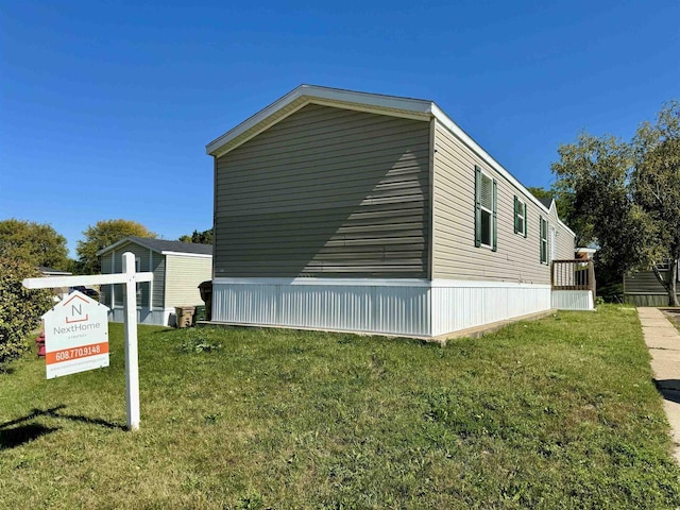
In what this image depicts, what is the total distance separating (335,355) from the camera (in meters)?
6.06

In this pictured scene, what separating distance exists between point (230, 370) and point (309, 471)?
2922mm

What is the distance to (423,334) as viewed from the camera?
6.95 meters

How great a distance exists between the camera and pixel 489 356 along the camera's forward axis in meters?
6.05

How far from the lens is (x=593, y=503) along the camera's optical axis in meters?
2.50

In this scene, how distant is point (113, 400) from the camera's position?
4719 mm

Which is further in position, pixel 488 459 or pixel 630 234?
pixel 630 234

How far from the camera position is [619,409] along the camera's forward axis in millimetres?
4043

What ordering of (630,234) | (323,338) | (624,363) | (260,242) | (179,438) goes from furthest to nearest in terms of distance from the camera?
(630,234), (260,242), (323,338), (624,363), (179,438)

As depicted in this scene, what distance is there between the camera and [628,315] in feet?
46.3

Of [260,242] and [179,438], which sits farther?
[260,242]

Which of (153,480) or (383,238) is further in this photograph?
(383,238)

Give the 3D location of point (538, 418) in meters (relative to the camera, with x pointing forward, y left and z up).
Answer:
(3.84, -1.75, -1.44)

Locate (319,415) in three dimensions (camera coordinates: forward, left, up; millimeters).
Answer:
(3959, 189, -1470)

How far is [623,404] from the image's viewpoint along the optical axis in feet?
13.8

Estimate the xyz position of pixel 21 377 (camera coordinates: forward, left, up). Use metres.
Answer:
(6.83, 5.01, -1.93)

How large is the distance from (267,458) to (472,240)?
659 centimetres

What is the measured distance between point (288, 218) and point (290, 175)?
33.8 inches

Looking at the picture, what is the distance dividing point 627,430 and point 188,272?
17387 mm

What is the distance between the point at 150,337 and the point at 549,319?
1048 cm

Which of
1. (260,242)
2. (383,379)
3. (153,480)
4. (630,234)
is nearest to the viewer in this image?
(153,480)

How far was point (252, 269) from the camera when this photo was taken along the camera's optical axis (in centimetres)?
908

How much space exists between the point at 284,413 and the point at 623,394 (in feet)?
11.5
